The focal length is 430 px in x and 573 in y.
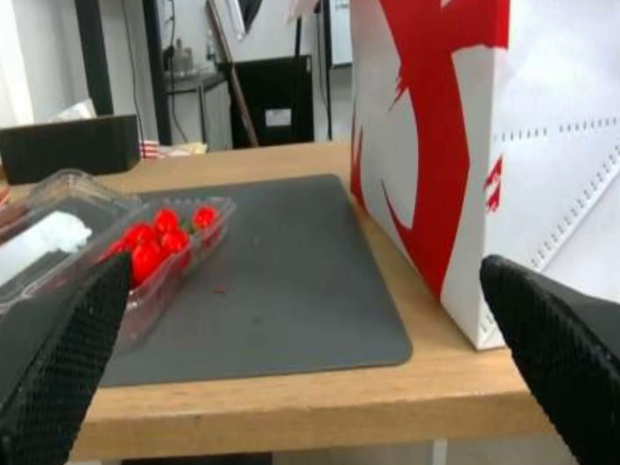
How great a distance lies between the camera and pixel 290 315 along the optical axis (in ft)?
1.037

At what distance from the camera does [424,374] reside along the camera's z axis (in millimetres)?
261

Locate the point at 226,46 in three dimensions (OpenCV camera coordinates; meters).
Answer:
(-0.540, -0.891, 2.683)

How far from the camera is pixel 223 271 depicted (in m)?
0.381

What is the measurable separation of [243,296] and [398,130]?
0.167 metres

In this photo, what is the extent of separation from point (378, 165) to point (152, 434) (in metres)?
0.275

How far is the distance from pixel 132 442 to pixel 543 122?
0.931 ft

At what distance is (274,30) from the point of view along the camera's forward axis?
282.2 centimetres

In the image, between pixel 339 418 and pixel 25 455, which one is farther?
pixel 339 418

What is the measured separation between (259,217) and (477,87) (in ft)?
0.942

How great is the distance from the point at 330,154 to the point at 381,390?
0.547 meters

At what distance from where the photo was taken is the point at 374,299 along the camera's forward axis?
1.091 ft

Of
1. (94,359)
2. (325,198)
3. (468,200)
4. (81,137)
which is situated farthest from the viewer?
(81,137)

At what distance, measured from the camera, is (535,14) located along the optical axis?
0.253 metres

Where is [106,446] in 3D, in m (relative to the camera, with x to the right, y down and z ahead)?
(-0.120, 0.095, 0.236)

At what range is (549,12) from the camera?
254mm

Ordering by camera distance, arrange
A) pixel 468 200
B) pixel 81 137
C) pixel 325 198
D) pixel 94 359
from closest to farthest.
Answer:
pixel 94 359 → pixel 468 200 → pixel 325 198 → pixel 81 137

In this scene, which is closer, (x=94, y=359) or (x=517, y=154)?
(x=94, y=359)

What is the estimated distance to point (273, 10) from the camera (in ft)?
9.096

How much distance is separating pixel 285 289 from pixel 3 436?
0.288m

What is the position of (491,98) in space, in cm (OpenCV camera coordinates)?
(10.5, -5.9, 26.0)

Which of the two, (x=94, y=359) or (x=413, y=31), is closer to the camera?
(x=94, y=359)

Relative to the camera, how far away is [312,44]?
2.758 meters
